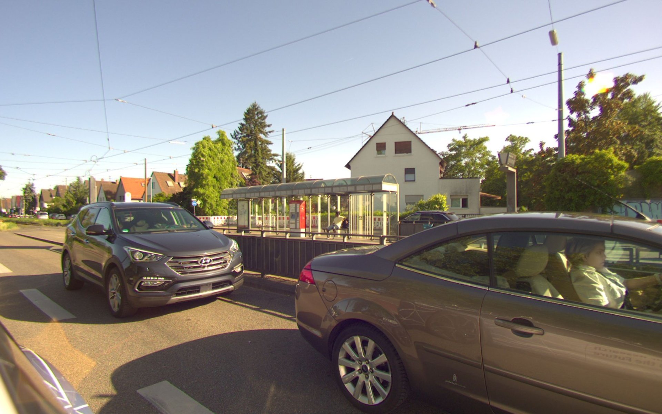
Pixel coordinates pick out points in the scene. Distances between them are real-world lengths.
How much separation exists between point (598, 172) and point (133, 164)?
1223 inches

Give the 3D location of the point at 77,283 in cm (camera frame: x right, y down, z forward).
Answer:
(-472, 144, 654)

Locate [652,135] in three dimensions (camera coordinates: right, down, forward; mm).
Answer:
(33182, -6940, 34956)

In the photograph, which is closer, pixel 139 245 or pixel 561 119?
pixel 139 245

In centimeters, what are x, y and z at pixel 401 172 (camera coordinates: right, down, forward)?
(787, -336, 3601)

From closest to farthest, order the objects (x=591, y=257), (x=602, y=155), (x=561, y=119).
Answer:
(x=591, y=257), (x=602, y=155), (x=561, y=119)

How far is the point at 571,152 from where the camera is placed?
2339 centimetres

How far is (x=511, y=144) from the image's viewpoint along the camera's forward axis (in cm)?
4311

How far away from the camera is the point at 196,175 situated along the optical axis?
1772 inches

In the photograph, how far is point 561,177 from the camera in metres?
19.0

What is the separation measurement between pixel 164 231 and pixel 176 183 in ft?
245

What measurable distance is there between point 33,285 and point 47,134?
14.1 meters

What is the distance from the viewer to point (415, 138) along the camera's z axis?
3562 centimetres

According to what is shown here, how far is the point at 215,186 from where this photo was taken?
44.5 m

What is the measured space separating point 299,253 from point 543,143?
25.1 m

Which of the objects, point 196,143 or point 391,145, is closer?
point 391,145

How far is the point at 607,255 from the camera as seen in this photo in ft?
8.09

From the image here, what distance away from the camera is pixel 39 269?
9.23 metres

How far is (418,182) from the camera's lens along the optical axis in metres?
35.5

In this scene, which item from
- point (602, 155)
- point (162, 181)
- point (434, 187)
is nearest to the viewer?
point (602, 155)

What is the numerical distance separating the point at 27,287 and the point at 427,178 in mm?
33072

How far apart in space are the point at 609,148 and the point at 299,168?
167 feet

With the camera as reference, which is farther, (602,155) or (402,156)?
(402,156)
